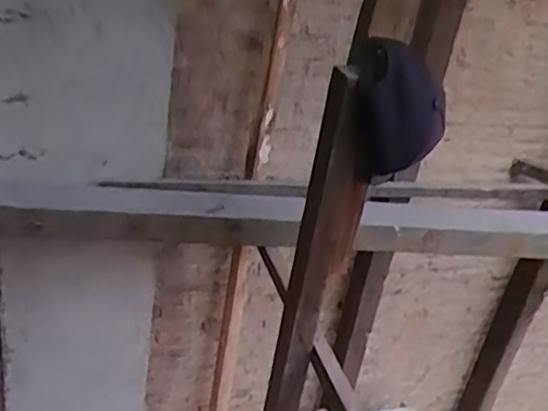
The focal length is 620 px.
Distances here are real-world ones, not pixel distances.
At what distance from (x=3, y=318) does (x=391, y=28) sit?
1461 millimetres

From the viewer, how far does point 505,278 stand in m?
2.330

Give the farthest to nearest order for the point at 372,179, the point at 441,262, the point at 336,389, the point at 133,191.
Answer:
the point at 441,262, the point at 133,191, the point at 336,389, the point at 372,179

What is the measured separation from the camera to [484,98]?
1.924 meters

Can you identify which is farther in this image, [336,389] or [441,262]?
[441,262]

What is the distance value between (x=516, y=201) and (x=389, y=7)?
125.0 cm

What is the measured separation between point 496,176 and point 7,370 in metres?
1.737

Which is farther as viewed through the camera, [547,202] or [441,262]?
[441,262]

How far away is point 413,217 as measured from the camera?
1884 mm

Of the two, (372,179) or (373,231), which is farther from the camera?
(373,231)

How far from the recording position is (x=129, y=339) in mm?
1847

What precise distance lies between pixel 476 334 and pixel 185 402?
1.187m

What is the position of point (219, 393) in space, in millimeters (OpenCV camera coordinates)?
(-202, 697, 2291)

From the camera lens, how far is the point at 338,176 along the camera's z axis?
0.989 meters

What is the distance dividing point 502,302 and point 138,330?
1.396 meters

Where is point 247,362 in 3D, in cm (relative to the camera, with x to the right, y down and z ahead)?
(-9.3, 56.2, 220.9)

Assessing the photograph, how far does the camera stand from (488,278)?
2347 millimetres

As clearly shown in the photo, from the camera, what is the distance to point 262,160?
1.713 meters

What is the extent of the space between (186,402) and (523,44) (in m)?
1.683

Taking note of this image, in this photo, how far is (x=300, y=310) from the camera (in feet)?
3.745

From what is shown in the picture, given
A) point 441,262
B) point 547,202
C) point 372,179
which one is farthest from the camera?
point 441,262

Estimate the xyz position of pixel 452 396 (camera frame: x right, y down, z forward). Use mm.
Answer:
(766, 818, 2651)

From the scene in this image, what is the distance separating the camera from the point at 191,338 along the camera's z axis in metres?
2.169
